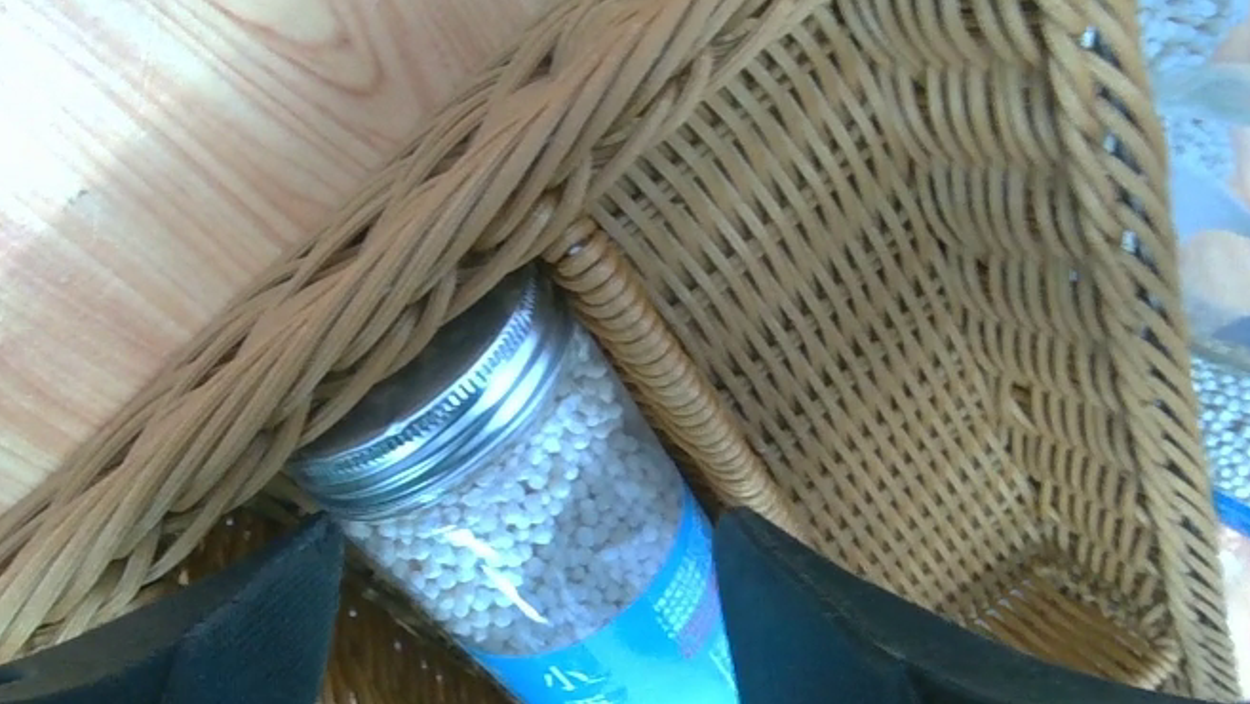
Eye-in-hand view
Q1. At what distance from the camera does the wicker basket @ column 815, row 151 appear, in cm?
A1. 19.4 cm

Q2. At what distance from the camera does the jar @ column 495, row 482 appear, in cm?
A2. 13.4 cm

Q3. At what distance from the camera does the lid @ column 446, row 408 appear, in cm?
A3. 12.3 cm

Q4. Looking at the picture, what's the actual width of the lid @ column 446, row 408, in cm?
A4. 1.9 cm

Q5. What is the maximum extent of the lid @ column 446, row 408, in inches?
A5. 1.9 in

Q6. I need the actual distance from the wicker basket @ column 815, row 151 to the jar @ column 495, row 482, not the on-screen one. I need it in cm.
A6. 12.0 cm

